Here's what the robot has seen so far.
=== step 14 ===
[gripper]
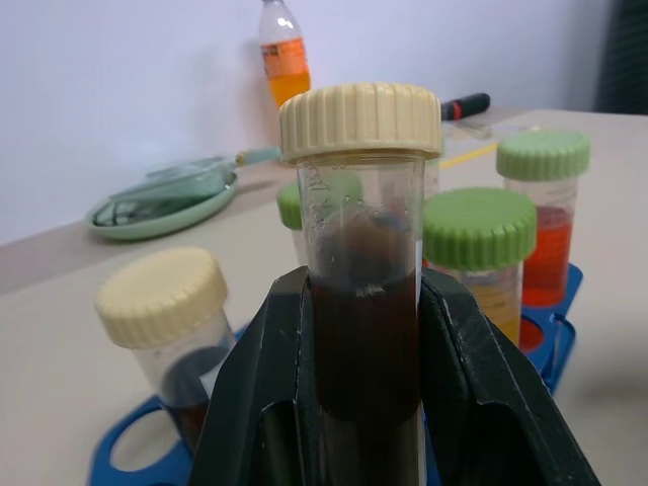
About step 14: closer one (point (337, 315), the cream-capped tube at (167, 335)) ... point (337, 315)
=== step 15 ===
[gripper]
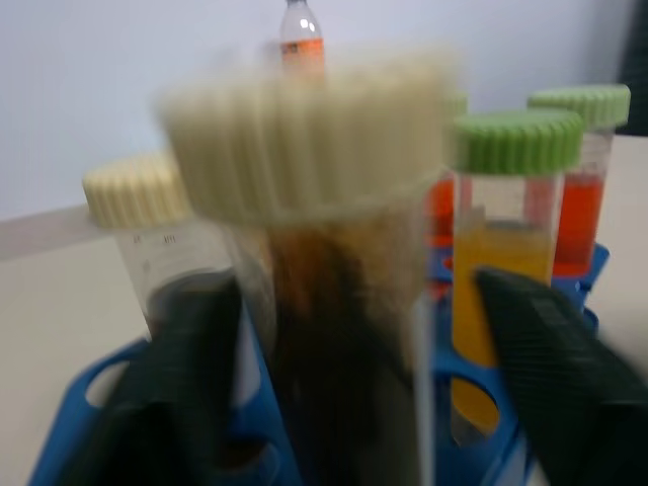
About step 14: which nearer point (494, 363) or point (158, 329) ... point (494, 363)
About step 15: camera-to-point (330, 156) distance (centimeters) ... 7.5
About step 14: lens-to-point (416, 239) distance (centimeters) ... 8.0
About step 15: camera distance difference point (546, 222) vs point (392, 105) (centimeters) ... 3.6
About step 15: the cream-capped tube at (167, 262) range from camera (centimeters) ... 10.8
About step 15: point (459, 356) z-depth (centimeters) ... 13.0
